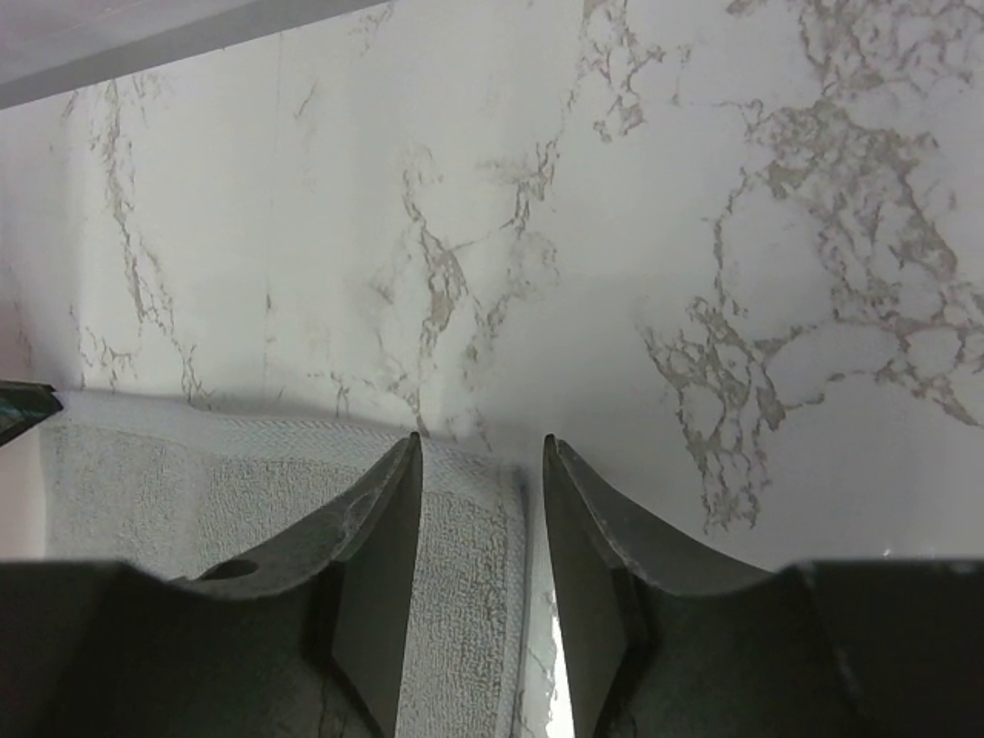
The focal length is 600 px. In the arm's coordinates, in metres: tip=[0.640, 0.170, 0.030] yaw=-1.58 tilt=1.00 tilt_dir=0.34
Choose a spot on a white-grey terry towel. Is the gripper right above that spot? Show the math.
White-grey terry towel: pixel (165, 485)
Spot straight below the gripper: (505, 449)
Gap right in the image ≈ -0.147 m
Gap up in the image ≈ -0.019 m
Image right, in the arm's axes = (cos(yaw), sin(yaw)) = (cos(-1.58), sin(-1.58)) = (-0.009, -1.000)
Image up, in the arm's axes = (-sin(yaw), cos(yaw)) = (1.000, -0.009)
Move = gap right × image right + gap up × image up = -0.147 × (-0.009, -1.000) + (-0.019) × (1.000, -0.009) = (-0.018, 0.147) m
Target = tip + move = (0.640, 0.170) + (-0.018, 0.147) = (0.622, 0.317) m
Distance to move = √((-0.018)² + 0.147²) = 0.148 m
Lined up (within 0.02 m)? 0.148 ≥ 0.02, so no
